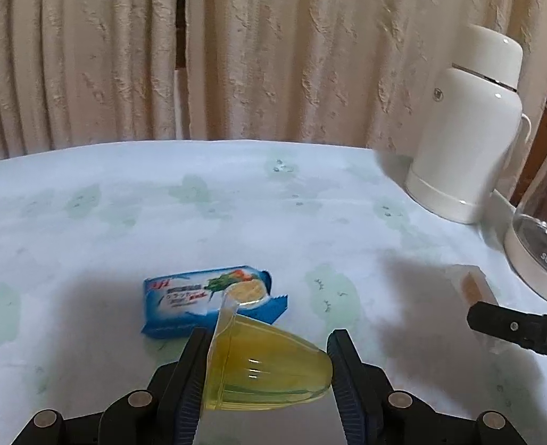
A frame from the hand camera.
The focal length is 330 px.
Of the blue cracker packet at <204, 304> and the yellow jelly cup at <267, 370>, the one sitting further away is the blue cracker packet.
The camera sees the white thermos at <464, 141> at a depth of 32 centimetres.
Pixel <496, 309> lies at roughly 16 centimetres from the camera.
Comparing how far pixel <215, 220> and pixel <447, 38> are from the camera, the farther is pixel <447, 38>.
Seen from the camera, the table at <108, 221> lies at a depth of 30 centimetres.
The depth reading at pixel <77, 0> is 57 centimetres.
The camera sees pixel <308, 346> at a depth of 11 centimetres.
